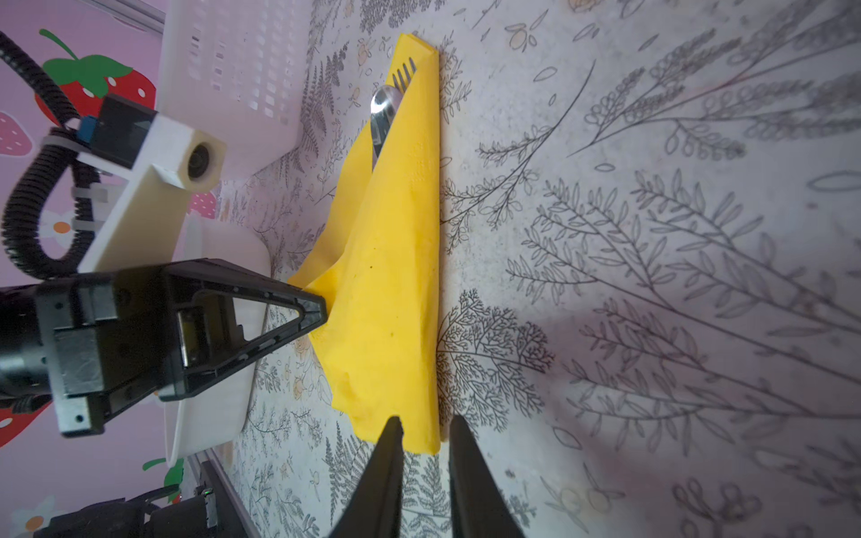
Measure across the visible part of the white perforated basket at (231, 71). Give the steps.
Actual span: about 11.5 cm
Edge pixels: (158, 80), (302, 93)
Span in pixels = sqrt((302 - 158)^2 + (93 - 80)^2) = 145 px
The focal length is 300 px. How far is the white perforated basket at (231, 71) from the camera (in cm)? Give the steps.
Depth = focal length * actual span / span in pixels = 300 * 11.5 / 145 = 23.8 cm
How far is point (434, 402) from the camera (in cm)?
13.5
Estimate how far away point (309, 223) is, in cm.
26.8
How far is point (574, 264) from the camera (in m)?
0.10
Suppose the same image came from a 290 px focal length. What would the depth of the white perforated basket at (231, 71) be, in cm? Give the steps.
Depth = focal length * actual span / span in pixels = 290 * 11.5 / 145 = 23.0 cm
